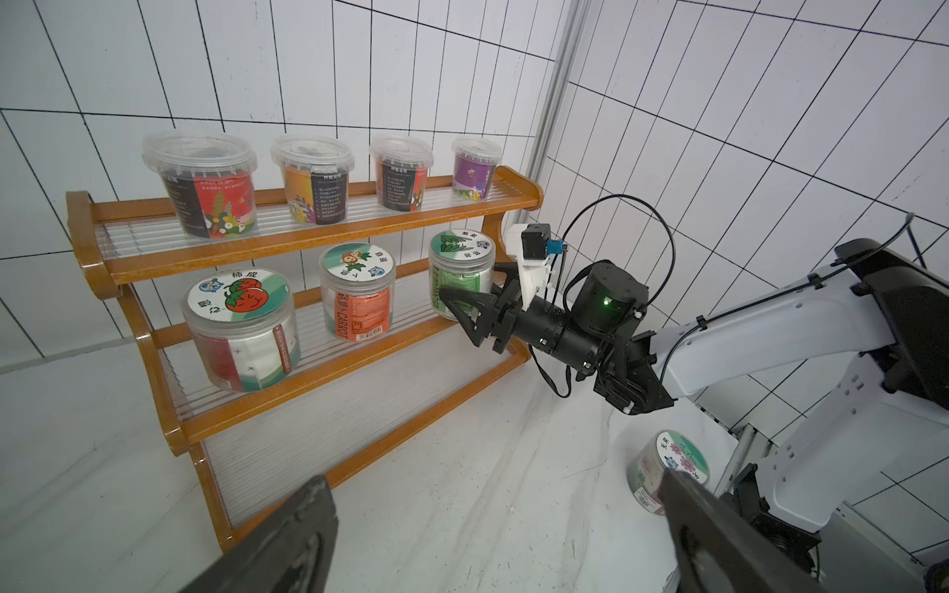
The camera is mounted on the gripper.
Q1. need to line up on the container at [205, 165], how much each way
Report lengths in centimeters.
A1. Left: 20.9 centimeters; up: 5.9 centimeters

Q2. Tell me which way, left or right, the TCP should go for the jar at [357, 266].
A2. Left

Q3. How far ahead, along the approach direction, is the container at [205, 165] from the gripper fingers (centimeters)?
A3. 19.6 centimeters

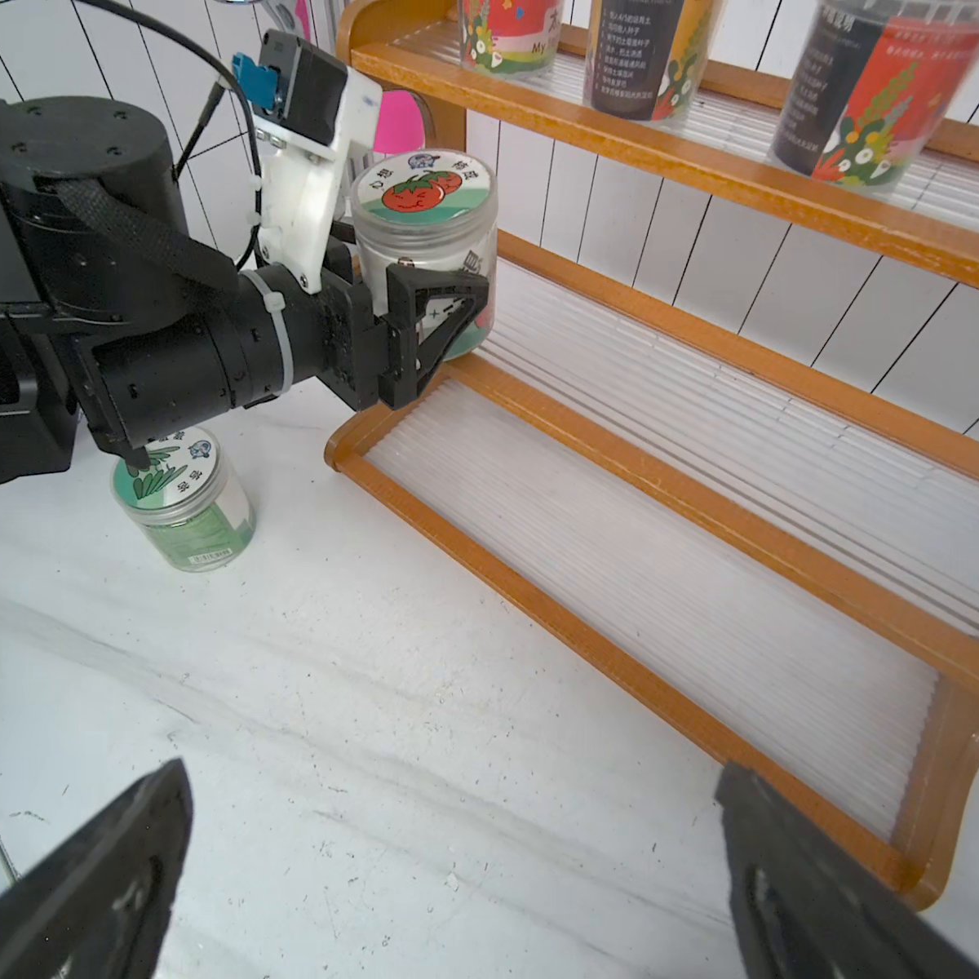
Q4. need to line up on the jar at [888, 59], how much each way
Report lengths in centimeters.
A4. Right: 15.0 centimeters; up: 12.8 centimeters

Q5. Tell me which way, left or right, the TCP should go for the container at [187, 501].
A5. Left

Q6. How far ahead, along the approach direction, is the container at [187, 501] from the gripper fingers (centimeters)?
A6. 29.0 centimeters

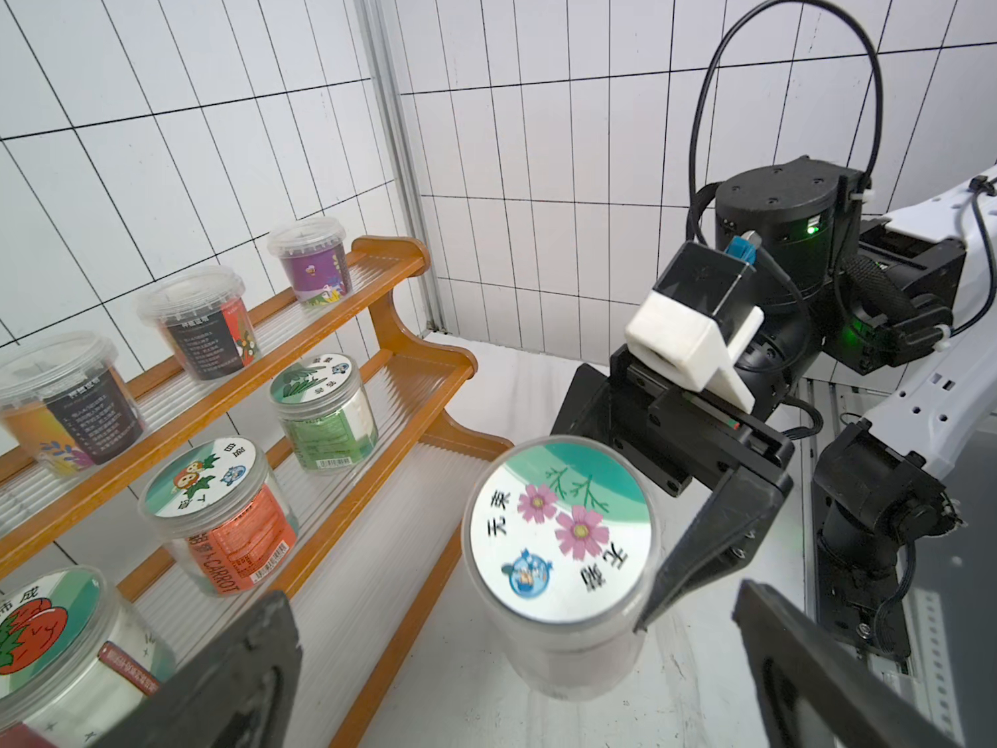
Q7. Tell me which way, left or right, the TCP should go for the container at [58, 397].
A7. Left

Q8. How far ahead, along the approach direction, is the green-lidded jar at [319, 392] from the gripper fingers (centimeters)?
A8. 27.2 centimeters

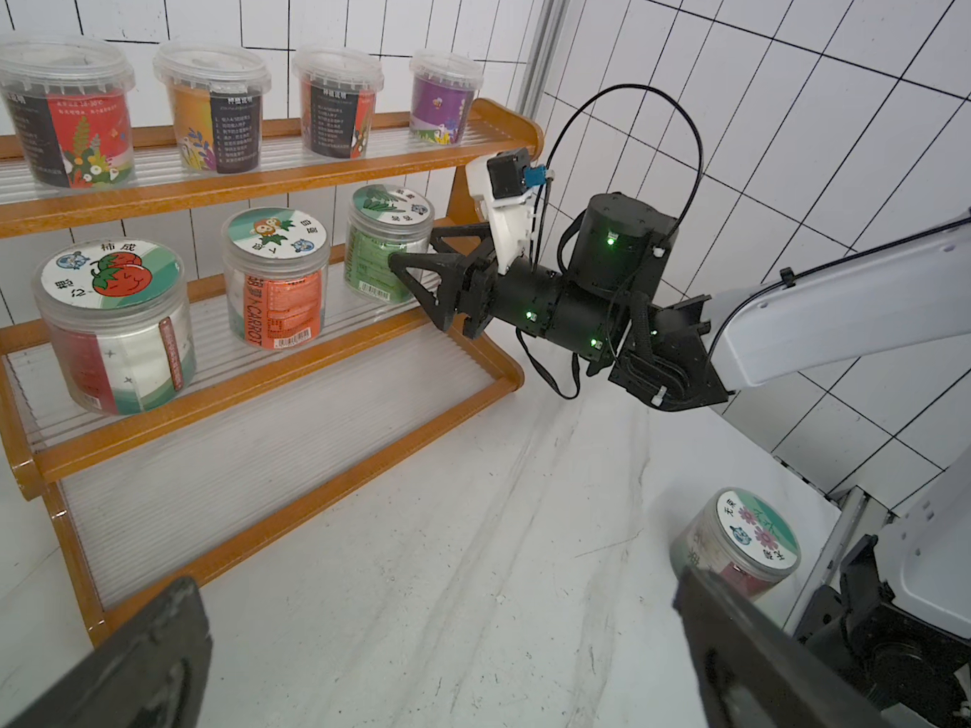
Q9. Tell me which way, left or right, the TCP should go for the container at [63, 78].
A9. Left

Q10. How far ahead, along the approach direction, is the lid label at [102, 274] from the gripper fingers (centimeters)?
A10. 22.1 centimeters

